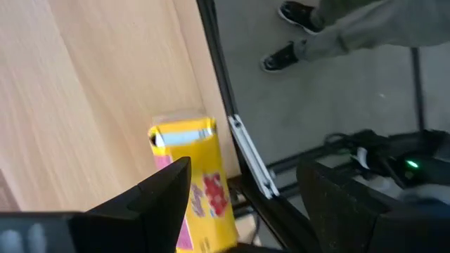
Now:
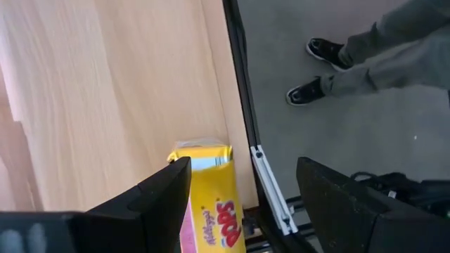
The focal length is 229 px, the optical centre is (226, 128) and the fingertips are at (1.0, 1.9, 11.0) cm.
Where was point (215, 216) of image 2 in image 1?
[202, 189]
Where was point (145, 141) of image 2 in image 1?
[118, 120]
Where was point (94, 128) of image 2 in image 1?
[59, 113]
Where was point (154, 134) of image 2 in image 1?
[126, 112]
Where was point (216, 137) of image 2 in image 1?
[193, 108]
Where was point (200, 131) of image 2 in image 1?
[176, 105]
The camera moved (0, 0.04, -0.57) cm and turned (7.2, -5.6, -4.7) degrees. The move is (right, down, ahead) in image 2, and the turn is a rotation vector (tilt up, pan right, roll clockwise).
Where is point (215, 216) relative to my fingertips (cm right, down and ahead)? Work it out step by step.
In image 1: (202, 189)
Lens distortion: small
With the camera's turn undone = (202, 189) rotated by (-7.2, 5.6, 4.7) degrees = (218, 219)
Parallax in x = 218 - 215 = 3 px, too small to triangulate
Estimated depth ≈ 15.8 cm
Right of the camera = (x - centre x) · depth / focal length = (215 - 226) · 15.8 / 229 = -0.8 cm
Down from the camera = (y - centre y) · depth / focal length = (216 - 128) · 15.8 / 229 = 6.1 cm
Offset = (right, down, depth) - fingertips = (-0.8, 6.1, 15.8) - (1.0, 1.9, 11.0) = (-1.8, 4.2, 4.8) cm
Would the fingertips close on that exact spot? no
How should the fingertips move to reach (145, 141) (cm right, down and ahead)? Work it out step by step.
In image 1: (118, 120)
Lens distortion: small
With the camera's turn undone = (118, 120) rotated by (-7.2, 5.6, 4.7) degrees = (144, 141)
Parallax in x = 144 - 145 = -1 px, too small to triangulate
Estimated depth ≈ 23.9 cm
Right of the camera = (x - centre x) · depth / focal length = (145 - 226) · 23.9 / 229 = -8.5 cm
Down from the camera = (y - centre y) · depth / focal length = (141 - 128) · 23.9 / 229 = 1.4 cm
Offset = (right, down, depth) - fingertips = (-8.5, 1.4, 23.9) - (1.0, 1.9, 11.0) = (-9.5, -0.5, 12.9) cm
Would the fingertips close on that exact spot? no
